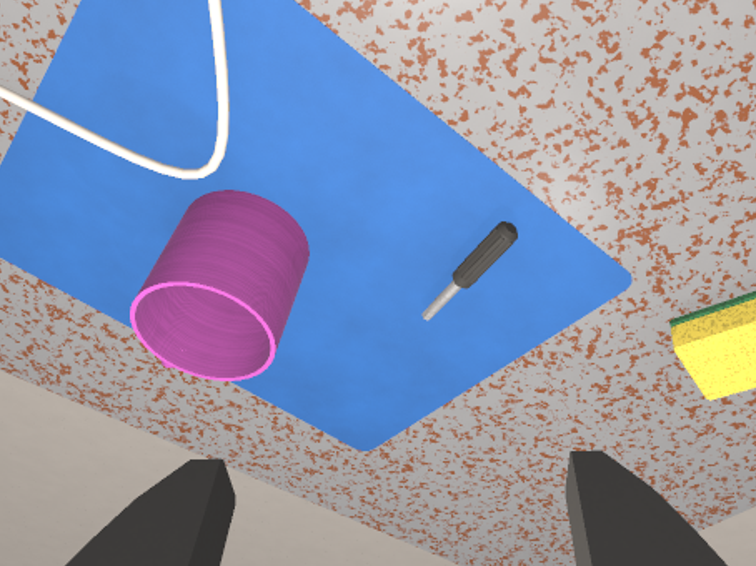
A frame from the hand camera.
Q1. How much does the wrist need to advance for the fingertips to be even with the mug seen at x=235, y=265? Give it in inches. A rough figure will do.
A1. 11 inches.

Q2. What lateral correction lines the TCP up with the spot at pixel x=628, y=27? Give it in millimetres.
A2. 103 millimetres to the right.

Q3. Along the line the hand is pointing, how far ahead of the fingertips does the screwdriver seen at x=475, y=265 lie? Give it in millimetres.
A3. 307 millimetres.

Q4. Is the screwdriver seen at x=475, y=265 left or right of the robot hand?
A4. Right.

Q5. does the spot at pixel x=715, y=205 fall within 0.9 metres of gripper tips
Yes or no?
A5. Yes.

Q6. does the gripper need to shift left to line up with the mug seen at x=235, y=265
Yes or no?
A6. Yes.

